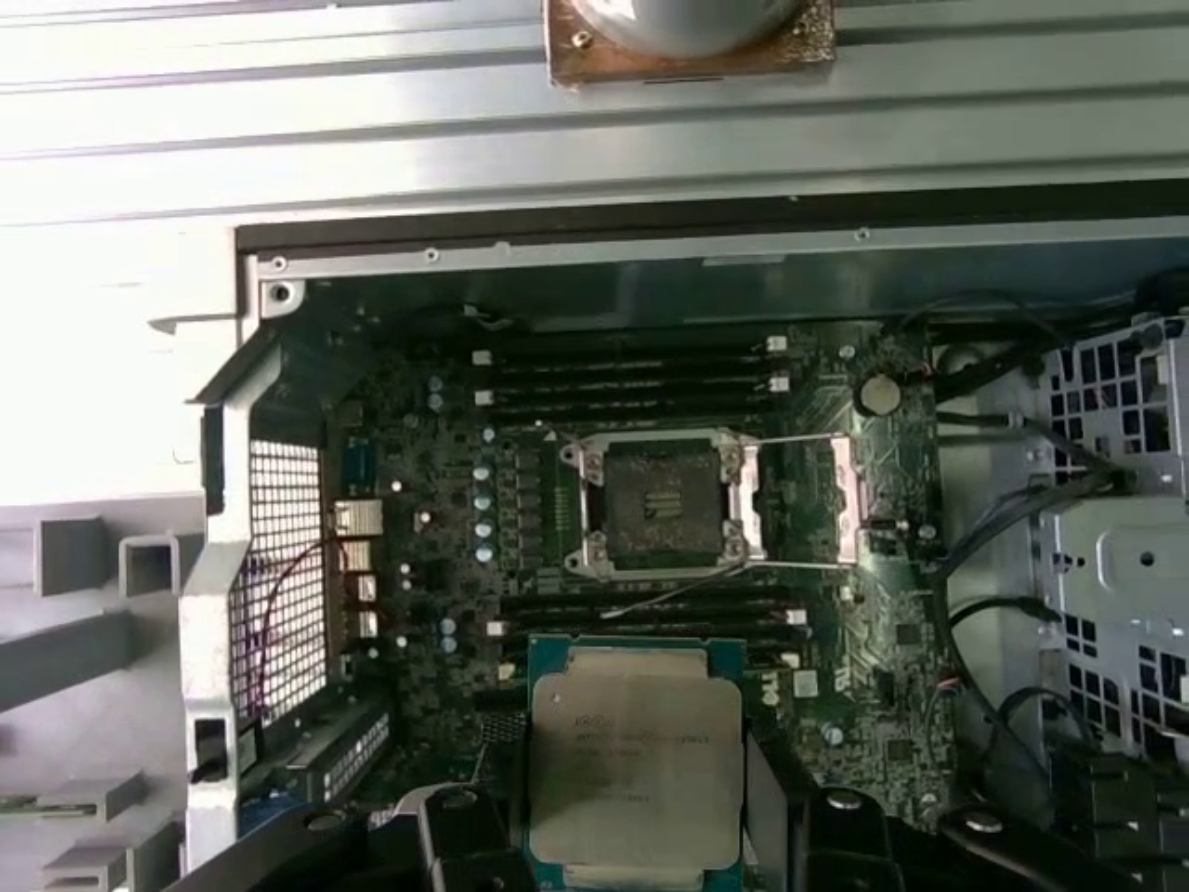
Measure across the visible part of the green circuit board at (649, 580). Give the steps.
True span ≈ 27.9 cm
Opposite edges: (377, 590), (925, 570)
Span in the image = sqrt((925 - 377)^2 + (590 - 570)^2) = 548 px
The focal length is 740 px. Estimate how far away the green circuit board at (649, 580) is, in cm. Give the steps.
Depth = focal length * true span / span in the image = 740 * 27.9 / 548 = 37.7 cm
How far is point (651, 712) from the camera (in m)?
0.149
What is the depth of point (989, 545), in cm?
38.8
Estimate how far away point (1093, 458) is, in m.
0.346
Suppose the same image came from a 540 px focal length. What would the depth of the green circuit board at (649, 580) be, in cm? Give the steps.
Depth = focal length * true span / span in the image = 540 * 27.9 / 548 = 27.5 cm
